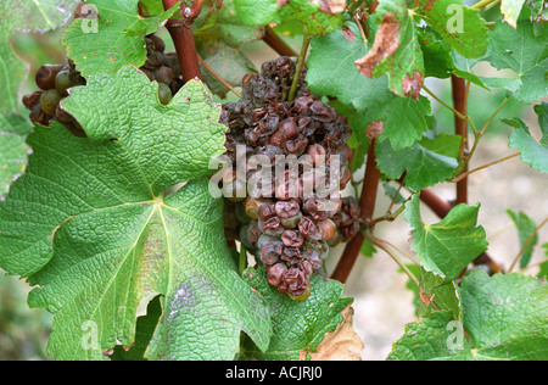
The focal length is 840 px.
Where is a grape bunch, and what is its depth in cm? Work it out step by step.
Pixel: (272, 202)
Endpoints: (274, 61), (298, 297)
Size in the image = √((298 − 274)² + (297 − 61)²) = 237 px
Physical size ≈ 13.5 cm
Distance = focal length × physical size ÷ size in the image = 840 × 13.5 ÷ 237 = 47.8 cm
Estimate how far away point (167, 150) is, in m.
0.485
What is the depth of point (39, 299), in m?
0.481
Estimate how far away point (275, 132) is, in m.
0.477
